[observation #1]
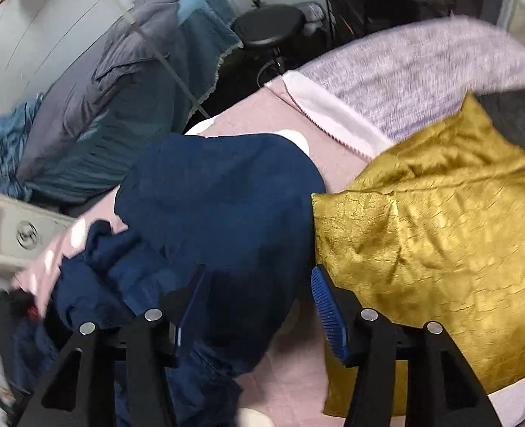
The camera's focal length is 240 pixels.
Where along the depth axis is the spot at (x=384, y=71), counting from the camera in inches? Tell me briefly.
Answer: Around 11.1 inches.
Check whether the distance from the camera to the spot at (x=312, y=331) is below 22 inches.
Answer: yes
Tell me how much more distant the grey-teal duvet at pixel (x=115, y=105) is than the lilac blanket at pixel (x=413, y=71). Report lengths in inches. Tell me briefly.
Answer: Estimated 15.1 inches.
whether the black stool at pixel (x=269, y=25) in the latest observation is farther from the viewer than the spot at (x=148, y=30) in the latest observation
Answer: yes
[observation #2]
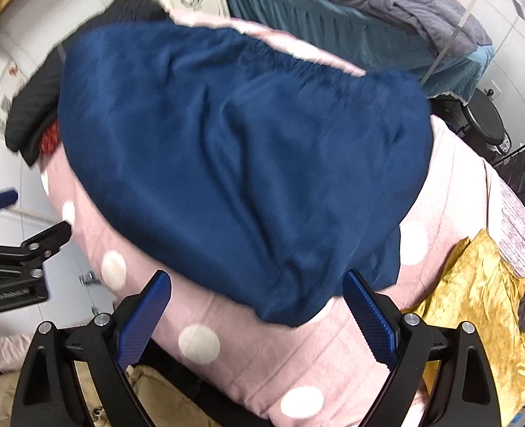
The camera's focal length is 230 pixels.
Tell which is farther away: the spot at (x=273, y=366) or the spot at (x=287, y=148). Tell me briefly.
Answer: Looks like the spot at (x=273, y=366).
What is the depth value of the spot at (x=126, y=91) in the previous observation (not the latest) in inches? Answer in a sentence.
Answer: I'd say 23.9 inches.
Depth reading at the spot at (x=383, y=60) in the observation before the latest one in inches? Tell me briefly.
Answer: Maybe 11.3 inches.
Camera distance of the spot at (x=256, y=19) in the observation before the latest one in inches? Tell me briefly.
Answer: Maybe 29.6 inches.
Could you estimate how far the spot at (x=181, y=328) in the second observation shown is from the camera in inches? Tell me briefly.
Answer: Roughly 12.5 inches.
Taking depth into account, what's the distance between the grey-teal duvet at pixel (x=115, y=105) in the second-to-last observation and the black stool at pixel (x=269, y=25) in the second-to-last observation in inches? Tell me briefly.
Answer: 26.1 inches or so.
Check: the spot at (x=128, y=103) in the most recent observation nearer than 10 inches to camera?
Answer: yes
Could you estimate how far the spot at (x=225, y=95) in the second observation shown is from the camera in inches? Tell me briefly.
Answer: Looks like 8.5 inches.
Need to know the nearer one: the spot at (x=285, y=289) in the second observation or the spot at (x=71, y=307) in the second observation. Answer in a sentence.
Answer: The spot at (x=285, y=289) in the second observation is the nearer one.
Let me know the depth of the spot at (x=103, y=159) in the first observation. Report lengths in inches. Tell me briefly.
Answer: About 39.6 inches from the camera.
